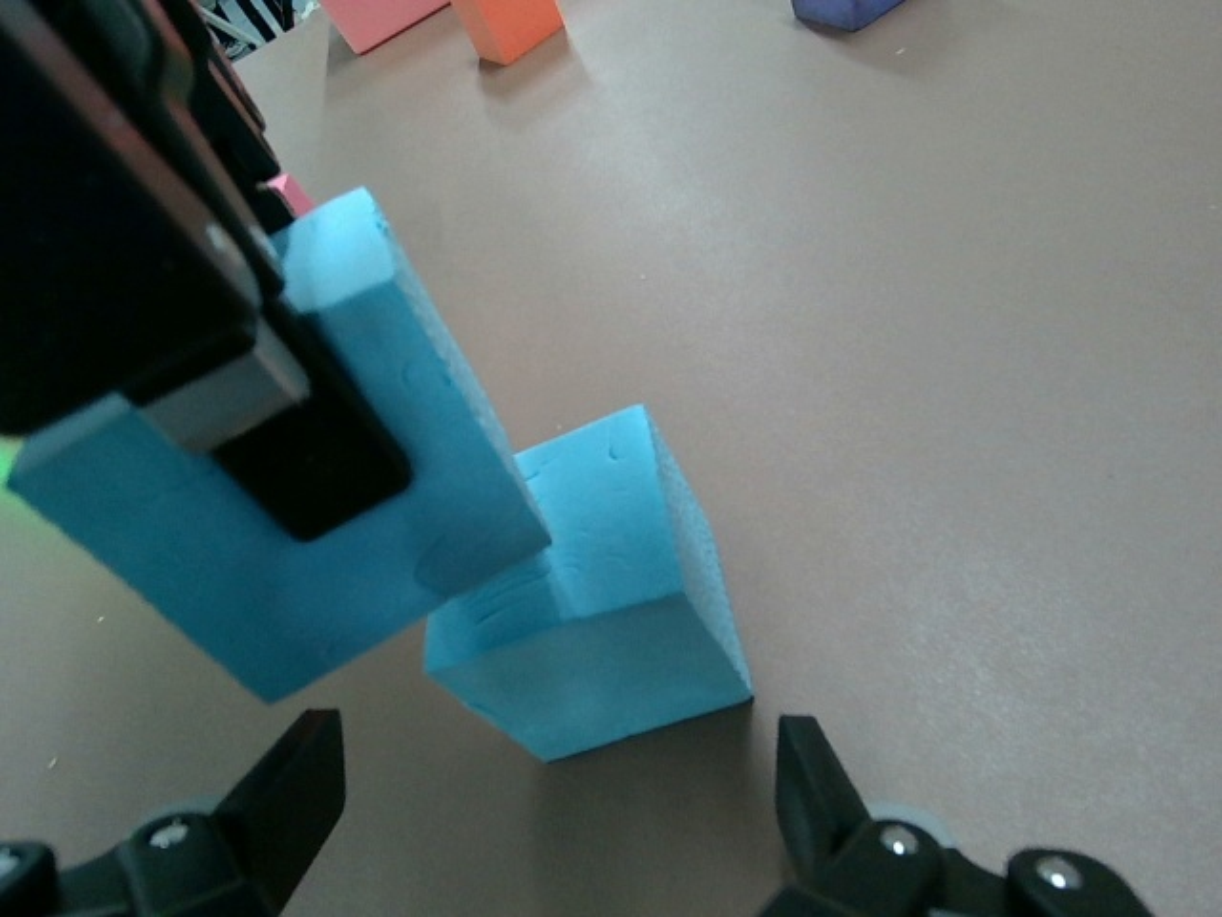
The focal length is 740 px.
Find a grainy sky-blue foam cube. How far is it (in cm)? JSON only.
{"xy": [596, 644], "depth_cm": 16.7}
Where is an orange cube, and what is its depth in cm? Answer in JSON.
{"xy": [524, 29], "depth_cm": 57.7}
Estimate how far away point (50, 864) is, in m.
0.104
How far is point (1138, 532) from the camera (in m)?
0.184
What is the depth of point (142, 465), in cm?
10.7
